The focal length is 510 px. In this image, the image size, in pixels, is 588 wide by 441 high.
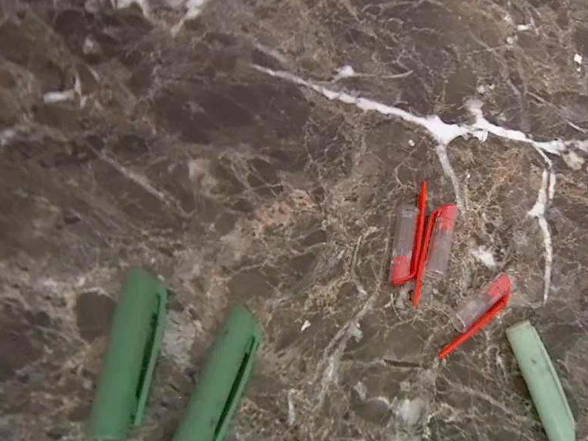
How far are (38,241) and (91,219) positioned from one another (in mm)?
19

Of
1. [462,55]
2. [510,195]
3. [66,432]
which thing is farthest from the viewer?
[462,55]

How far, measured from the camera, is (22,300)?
0.226 meters

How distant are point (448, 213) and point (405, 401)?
0.281 feet

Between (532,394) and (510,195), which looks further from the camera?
(510,195)

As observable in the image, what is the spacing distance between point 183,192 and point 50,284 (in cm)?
5.9

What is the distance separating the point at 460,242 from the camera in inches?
9.93

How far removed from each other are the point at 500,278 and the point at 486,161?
6.3 centimetres

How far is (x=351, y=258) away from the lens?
243 mm

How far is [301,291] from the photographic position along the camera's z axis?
23.7cm

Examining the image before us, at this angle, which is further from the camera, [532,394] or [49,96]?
[49,96]

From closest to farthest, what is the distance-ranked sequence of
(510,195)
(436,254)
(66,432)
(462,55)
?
1. (66,432)
2. (436,254)
3. (510,195)
4. (462,55)

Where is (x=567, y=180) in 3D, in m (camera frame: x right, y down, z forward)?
(0.157, -0.022, 0.270)

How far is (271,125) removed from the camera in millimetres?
257

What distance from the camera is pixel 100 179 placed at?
241mm

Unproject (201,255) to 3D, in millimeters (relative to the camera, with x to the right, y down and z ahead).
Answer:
(-36, 14, 237)

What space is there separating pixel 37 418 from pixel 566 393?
0.226m

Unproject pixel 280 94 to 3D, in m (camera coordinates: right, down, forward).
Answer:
(-0.004, -0.058, 0.262)

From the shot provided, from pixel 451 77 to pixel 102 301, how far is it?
7.80 inches

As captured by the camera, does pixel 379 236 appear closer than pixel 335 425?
No

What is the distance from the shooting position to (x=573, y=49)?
0.972ft

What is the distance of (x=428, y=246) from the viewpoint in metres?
0.245

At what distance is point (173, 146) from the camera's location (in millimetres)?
249
